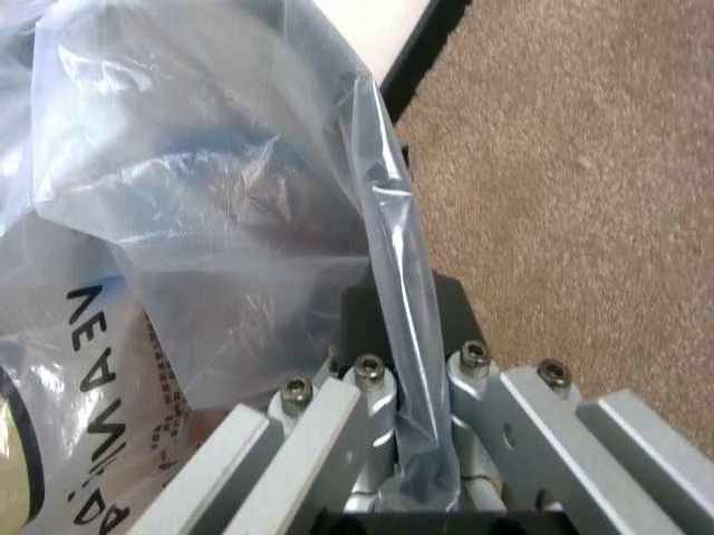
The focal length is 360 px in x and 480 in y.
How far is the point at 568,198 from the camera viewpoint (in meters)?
0.347

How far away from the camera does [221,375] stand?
18.1 centimetres

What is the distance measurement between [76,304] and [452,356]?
0.551 feet

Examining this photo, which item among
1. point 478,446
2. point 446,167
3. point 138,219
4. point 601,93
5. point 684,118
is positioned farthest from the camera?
point 446,167

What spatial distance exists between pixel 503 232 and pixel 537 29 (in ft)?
0.566

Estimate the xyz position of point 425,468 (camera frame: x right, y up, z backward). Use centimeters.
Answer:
(1.9, -3.8, -9.3)

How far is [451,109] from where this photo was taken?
439mm

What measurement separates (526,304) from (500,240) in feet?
0.190

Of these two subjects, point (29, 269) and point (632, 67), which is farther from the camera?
point (632, 67)

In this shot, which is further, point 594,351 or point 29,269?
point 594,351

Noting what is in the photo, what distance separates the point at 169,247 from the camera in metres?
0.149

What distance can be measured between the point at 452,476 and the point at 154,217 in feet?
0.431

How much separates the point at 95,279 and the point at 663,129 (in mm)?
423

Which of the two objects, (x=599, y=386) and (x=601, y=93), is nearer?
(x=599, y=386)

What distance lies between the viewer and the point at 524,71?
39.3 centimetres

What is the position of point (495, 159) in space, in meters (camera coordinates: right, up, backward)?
(0.156, 0.091, -0.397)

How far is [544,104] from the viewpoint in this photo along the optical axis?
374mm

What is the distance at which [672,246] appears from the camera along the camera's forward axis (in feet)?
0.958

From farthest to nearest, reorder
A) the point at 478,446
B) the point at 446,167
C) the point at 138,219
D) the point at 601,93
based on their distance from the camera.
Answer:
the point at 446,167 > the point at 601,93 > the point at 138,219 > the point at 478,446

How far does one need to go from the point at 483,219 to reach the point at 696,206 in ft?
0.561

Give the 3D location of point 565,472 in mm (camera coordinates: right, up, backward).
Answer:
(37, -27, -63)

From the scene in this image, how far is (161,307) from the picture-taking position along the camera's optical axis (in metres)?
0.165

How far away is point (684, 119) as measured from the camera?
0.990 ft
